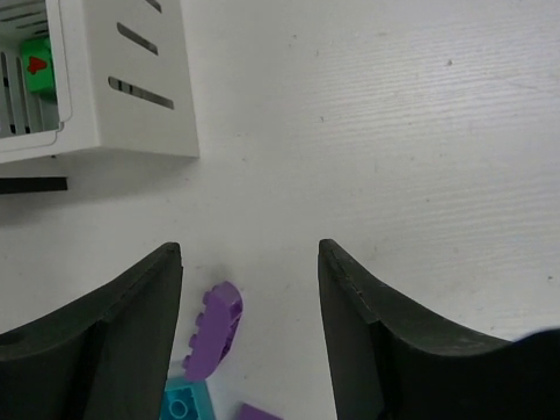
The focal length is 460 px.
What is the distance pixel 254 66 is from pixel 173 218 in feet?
0.403

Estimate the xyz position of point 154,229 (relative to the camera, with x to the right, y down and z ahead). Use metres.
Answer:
(-0.092, 0.014, 0.336)

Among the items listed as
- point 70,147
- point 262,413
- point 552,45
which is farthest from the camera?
point 262,413

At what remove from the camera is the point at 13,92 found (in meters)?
0.274

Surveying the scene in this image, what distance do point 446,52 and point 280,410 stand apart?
0.876ft

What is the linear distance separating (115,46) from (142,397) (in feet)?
0.591

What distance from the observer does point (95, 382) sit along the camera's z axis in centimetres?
7.3

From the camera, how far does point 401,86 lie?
0.297 meters

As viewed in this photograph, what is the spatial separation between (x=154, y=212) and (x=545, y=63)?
277 mm

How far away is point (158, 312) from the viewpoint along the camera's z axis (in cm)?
11.4

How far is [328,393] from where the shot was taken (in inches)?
12.67

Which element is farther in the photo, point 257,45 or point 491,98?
point 257,45

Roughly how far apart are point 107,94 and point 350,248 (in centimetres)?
18.2

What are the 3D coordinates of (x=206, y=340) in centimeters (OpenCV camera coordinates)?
(-4.8, 8.5, 30.2)

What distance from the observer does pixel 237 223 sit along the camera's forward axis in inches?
12.76

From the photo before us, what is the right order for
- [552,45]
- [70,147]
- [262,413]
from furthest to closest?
[262,413] → [552,45] → [70,147]

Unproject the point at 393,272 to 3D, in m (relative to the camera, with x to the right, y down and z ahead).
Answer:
(0.075, 0.041, 0.307)

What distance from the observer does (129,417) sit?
0.091 m

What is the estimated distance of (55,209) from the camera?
0.350m

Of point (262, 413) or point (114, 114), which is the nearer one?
point (114, 114)

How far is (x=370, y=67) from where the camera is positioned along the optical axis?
0.299m

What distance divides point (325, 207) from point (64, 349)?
25.4 cm
